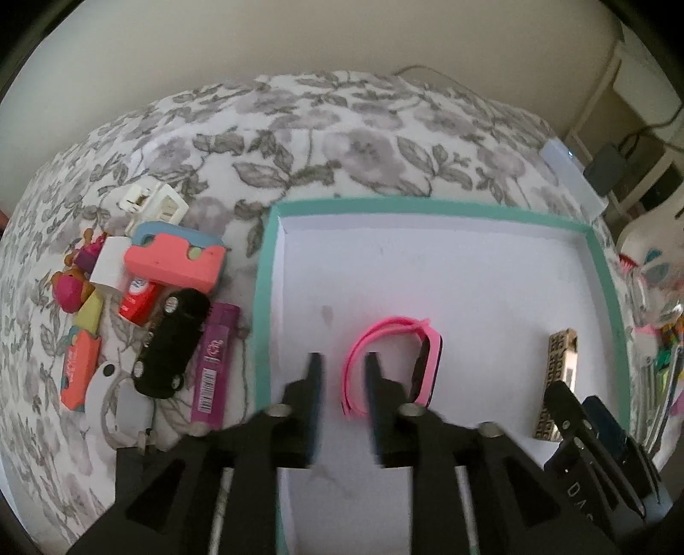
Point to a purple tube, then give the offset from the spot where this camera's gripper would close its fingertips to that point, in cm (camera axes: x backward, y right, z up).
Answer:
(214,363), offset (-0.8, -7.4, -0.6)

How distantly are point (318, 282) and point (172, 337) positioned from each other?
3.82 inches

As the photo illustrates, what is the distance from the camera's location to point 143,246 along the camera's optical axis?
13.7 cm

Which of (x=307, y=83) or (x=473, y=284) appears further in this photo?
(x=307, y=83)

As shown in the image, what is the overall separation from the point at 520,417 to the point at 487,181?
20.7 centimetres

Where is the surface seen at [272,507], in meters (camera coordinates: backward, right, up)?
(-0.041, -0.015, -0.047)

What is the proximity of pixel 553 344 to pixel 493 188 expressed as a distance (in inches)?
5.94

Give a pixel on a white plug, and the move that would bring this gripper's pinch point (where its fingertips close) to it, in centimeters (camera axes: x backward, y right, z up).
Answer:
(158, 205), offset (-2.7, -13.9, 10.2)

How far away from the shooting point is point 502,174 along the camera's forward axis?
0.214 metres

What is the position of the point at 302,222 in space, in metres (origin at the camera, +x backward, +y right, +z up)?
(-0.167, -0.025, 0.047)

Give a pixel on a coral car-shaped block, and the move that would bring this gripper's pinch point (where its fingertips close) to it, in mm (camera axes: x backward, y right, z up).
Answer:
[175,261], offset (-11, -104, 55)

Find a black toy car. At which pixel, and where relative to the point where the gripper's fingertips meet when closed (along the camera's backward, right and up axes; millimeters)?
(171,342), offset (1, -99, 6)

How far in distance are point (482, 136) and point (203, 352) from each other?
344 millimetres

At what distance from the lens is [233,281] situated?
16.7 centimetres

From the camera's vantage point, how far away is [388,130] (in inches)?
8.86

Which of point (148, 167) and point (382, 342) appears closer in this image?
point (382, 342)

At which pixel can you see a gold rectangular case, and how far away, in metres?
(560, 363), 0.131 metres

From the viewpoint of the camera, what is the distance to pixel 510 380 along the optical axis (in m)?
0.144

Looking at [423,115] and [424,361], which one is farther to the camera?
[423,115]

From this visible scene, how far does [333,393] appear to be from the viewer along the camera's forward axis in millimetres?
142

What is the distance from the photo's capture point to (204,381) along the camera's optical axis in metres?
0.134

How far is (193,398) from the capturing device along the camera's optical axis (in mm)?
132
